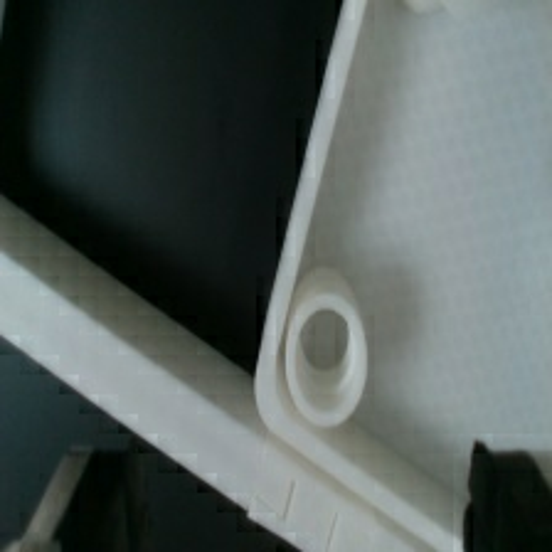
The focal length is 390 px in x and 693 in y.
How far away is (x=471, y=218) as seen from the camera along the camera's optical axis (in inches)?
6.73

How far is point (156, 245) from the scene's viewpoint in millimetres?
188

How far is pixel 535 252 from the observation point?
0.171 m

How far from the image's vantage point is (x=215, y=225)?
0.185 meters

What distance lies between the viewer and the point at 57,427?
0.204 m

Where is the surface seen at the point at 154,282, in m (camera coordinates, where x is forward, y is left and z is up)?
(0.190, 0.062, -0.003)

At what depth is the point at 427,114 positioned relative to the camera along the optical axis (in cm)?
16.6

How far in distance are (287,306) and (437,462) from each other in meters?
0.091

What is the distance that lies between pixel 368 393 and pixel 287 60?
0.095 m

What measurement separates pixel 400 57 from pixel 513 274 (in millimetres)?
74

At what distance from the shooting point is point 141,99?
0.179 metres

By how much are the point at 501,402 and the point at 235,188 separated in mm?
136

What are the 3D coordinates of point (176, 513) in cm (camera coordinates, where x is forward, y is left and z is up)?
(20.6, 5.5, -7.2)

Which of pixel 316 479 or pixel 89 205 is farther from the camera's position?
pixel 89 205

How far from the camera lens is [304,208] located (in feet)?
0.488

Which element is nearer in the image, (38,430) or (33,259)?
(33,259)

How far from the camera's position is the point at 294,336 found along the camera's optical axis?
6.16 inches

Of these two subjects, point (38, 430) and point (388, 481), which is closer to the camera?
point (388, 481)

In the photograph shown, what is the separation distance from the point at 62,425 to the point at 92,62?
4.16 inches

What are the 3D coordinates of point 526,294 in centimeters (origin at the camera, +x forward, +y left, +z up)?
(17.4, -10.9, -0.6)
